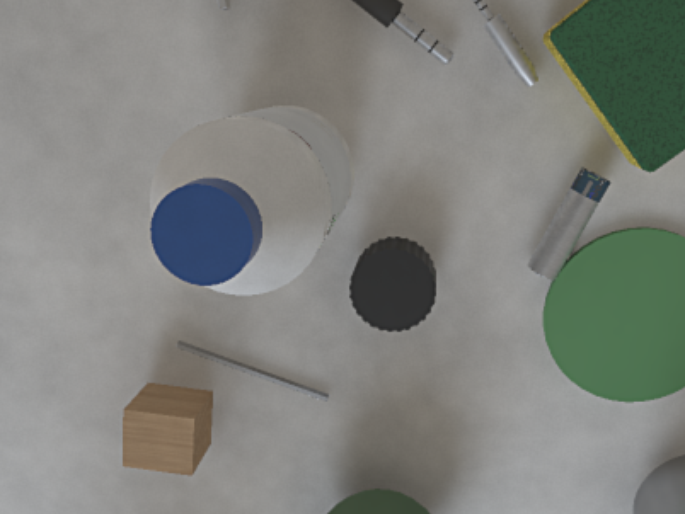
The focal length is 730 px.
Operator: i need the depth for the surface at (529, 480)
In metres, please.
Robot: 0.365 metres.
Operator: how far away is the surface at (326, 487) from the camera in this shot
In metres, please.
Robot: 0.379 metres.
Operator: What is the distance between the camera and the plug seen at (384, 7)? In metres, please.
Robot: 0.307 metres.
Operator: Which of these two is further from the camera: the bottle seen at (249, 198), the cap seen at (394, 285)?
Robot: The cap.
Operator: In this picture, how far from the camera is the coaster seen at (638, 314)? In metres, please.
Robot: 0.333 metres.
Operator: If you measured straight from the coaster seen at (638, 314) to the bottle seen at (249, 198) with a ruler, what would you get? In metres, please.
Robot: 0.205 metres.
